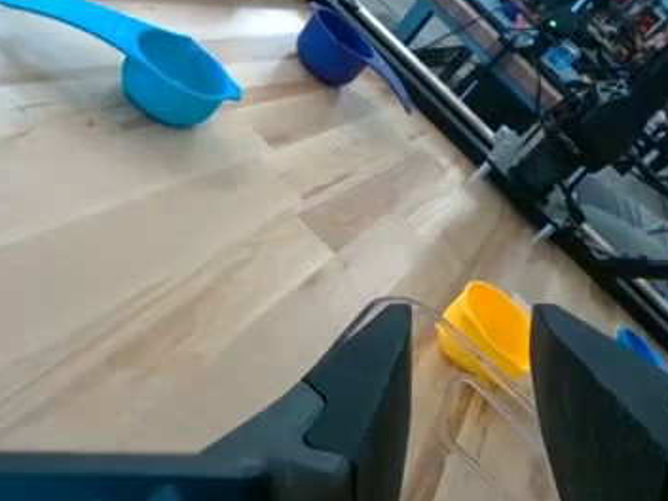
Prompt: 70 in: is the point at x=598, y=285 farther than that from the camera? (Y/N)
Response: N

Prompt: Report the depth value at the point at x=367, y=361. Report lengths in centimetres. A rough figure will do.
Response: 8 cm

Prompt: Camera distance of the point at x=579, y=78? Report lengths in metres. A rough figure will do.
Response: 1.89 m

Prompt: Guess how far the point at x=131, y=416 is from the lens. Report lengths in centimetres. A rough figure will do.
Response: 26 cm

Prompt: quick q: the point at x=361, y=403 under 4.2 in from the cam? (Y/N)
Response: Y

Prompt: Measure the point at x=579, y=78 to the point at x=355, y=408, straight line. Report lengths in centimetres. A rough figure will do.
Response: 207 cm

